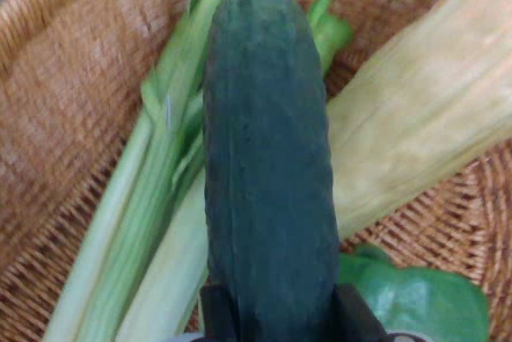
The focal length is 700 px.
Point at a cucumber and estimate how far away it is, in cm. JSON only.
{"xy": [270, 189], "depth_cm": 16.8}
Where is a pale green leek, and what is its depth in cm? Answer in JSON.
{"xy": [132, 247], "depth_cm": 28.4}
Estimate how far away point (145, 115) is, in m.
0.29
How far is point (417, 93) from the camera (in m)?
0.24
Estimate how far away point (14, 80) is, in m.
0.28
